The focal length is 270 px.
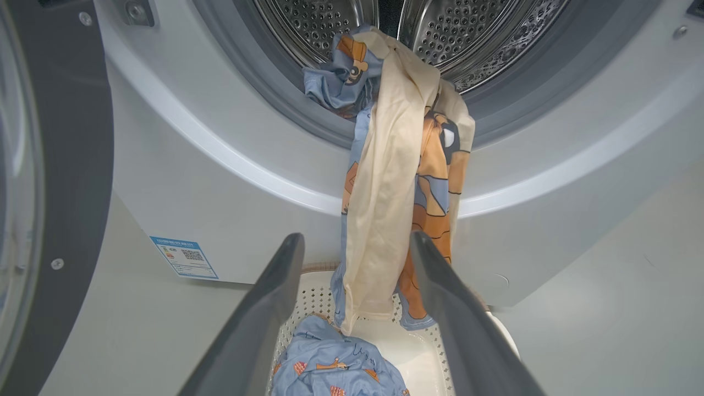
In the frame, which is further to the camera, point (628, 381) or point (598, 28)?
point (628, 381)

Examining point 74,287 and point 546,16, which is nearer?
point 74,287

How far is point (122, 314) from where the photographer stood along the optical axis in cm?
35.3

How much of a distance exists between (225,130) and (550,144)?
290mm

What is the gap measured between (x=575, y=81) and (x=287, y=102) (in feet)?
0.72

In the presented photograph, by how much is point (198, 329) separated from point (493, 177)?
16.31 inches

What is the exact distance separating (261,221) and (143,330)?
23.9 centimetres

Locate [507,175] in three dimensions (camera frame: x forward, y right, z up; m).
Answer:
(0.259, 0.151, 0.014)

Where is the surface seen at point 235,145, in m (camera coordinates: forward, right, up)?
(0.251, -0.108, 0.042)

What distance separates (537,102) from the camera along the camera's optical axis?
20.7 cm

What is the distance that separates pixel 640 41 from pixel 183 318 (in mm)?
555

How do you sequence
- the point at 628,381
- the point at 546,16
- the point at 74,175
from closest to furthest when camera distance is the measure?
the point at 74,175 → the point at 546,16 → the point at 628,381

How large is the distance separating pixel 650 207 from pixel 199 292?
116.5 cm

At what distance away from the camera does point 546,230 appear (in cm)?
29.4

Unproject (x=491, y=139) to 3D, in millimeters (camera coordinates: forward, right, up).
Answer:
(232, 122, 44)

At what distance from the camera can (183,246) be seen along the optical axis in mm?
339

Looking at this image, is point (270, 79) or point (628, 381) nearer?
point (270, 79)

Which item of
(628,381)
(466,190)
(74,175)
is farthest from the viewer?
(628,381)

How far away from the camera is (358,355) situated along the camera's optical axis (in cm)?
34.5

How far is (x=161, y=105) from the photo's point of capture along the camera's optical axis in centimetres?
20.9

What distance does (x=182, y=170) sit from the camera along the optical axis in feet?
0.82

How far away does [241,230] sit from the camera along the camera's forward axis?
309 mm

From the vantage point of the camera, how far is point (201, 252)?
1.129ft
